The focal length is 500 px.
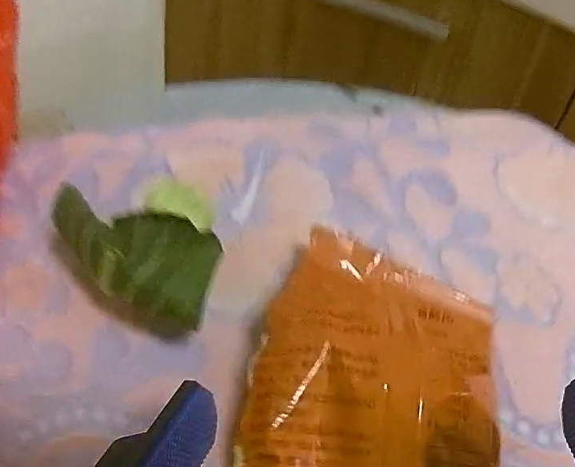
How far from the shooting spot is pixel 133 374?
0.485 ft

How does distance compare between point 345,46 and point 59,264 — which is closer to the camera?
point 59,264

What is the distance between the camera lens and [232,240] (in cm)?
18.8

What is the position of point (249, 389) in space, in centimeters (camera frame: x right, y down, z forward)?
(-1.2, 4.5, 13.8)

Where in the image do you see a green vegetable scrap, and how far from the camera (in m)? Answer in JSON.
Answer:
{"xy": [141, 257], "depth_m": 0.148}

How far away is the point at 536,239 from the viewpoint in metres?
0.20

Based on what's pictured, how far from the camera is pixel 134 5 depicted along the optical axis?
433mm

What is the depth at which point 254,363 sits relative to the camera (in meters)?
0.14

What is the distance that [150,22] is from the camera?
46.7 cm

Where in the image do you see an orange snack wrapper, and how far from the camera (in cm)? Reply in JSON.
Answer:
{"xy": [371, 389], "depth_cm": 13.3}

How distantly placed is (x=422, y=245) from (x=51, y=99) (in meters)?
0.36

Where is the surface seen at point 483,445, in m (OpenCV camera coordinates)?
(0.054, 0.061, 0.124)

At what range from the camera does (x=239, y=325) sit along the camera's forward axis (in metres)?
0.16

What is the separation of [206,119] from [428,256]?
0.411ft

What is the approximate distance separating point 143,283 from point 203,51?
39.9 cm

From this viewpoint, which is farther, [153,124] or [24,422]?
[153,124]

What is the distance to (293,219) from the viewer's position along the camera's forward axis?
0.652 ft

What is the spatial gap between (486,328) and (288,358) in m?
0.08

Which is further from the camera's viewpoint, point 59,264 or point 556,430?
point 59,264
